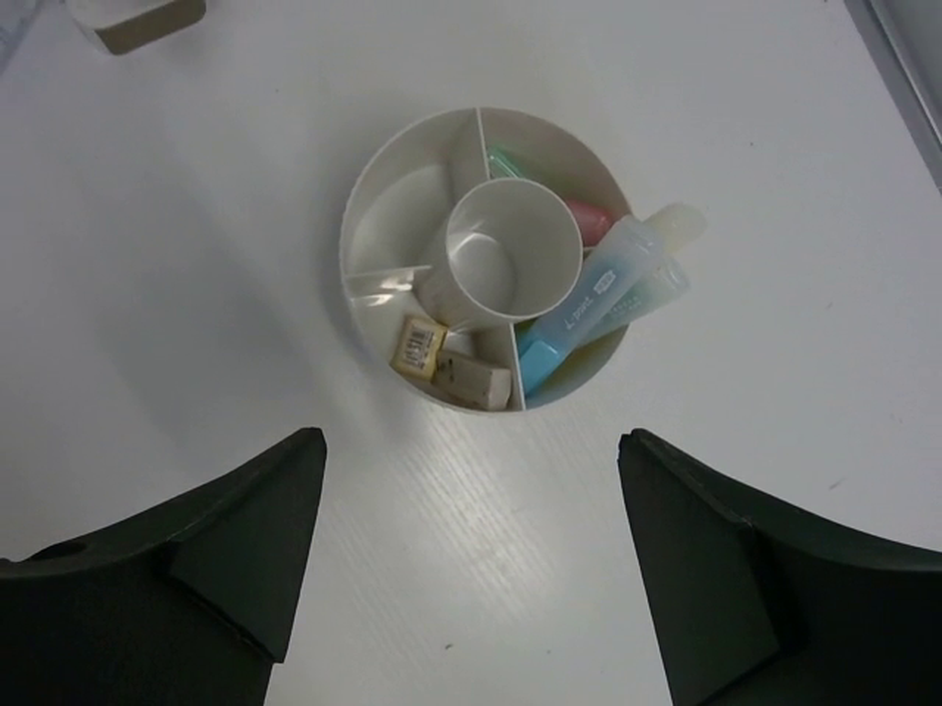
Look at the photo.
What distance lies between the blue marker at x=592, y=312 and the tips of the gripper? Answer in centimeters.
13.6 centimetres
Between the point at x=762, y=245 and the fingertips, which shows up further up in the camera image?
the point at x=762, y=245
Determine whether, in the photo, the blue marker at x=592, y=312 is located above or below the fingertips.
above
